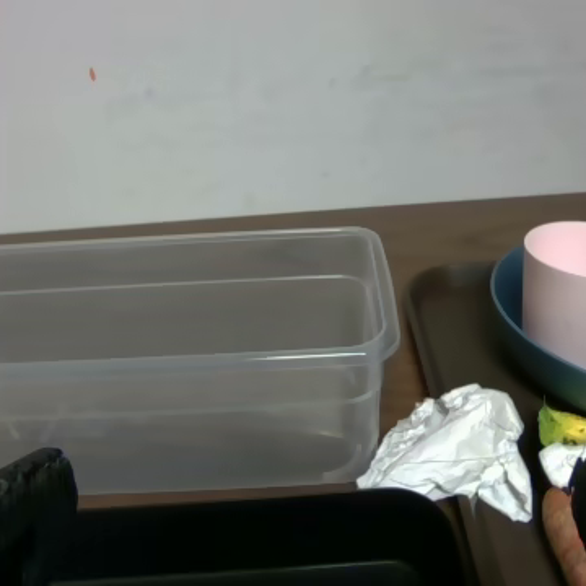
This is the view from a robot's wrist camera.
- Someone named the side of the white tissue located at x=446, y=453 that the carrot is on and got it right. Which side did they name, right or left?
- Right.
- If the white tissue were mistakenly moved to exactly where the carrot is, would it shift to the left or right?
- Right.
